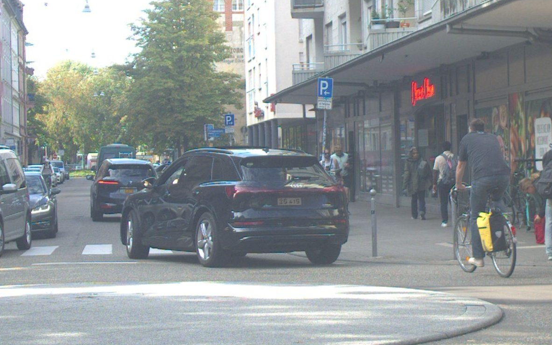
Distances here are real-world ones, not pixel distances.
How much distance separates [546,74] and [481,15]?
4.08 meters

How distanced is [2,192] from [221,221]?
17.9 ft

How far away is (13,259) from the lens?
79.8ft

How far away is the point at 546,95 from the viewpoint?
29.4m

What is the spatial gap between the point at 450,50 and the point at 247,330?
835 inches

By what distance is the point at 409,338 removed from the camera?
11.7 meters

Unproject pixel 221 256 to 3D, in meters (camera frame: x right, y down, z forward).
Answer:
(-0.74, 1.12, 21.47)

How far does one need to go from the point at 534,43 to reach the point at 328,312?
57.2 feet

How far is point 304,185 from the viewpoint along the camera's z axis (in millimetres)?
20936

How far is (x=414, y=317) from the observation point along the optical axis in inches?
517

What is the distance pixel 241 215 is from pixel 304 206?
0.87m

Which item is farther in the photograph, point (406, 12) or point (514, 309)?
point (406, 12)

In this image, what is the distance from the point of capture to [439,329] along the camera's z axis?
12.3 metres

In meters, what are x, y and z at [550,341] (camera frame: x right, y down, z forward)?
(2.03, 1.24, 11.89)

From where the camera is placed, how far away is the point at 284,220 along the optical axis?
2042cm

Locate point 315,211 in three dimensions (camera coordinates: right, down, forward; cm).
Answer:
(51, 50, 2082)

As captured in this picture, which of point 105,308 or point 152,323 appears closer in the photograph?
point 152,323

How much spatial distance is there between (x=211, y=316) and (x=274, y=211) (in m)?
7.84

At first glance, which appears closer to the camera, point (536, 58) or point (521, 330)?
point (521, 330)

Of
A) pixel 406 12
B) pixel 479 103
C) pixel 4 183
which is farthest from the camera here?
pixel 406 12

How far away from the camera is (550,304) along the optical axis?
14.6 metres

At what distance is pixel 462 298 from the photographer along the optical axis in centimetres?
1496

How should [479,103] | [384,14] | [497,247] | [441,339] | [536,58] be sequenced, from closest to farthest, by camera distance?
[441,339], [497,247], [536,58], [479,103], [384,14]
